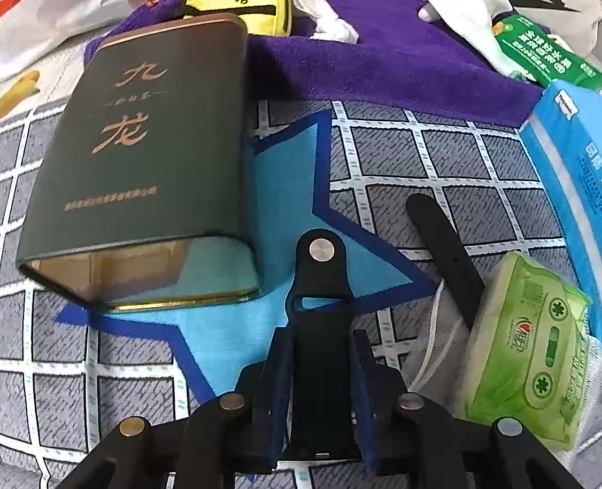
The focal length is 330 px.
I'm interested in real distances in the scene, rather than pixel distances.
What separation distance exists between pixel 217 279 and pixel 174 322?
0.038 meters

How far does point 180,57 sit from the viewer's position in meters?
0.107

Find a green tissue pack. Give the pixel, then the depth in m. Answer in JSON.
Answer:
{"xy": [528, 355], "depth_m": 0.092}

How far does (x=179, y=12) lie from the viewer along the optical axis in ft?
0.530

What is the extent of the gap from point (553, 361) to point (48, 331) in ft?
0.693

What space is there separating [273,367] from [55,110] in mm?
212

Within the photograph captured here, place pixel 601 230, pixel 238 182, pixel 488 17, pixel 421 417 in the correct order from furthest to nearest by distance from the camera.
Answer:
pixel 488 17
pixel 601 230
pixel 238 182
pixel 421 417

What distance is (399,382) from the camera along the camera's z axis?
8.5cm

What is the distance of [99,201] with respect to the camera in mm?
78

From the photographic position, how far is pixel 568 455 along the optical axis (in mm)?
93

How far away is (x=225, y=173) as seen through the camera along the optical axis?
0.284ft

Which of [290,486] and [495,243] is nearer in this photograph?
[290,486]

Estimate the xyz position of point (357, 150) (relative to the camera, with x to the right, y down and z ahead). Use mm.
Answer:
(29, -48, 163)

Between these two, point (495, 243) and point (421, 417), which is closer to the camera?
point (421, 417)

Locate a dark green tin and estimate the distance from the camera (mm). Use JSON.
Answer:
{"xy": [143, 163], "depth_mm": 84}

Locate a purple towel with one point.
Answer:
[405, 51]

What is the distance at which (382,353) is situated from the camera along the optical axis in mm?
122

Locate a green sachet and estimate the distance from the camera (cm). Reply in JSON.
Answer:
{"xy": [544, 56], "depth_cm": 18.7}

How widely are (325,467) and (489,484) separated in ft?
0.215

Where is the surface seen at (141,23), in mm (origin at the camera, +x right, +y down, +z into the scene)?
(-99, -136, 150)

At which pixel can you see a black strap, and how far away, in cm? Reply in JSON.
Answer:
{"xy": [319, 270], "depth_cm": 13.1}

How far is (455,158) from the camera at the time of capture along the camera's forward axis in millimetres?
168
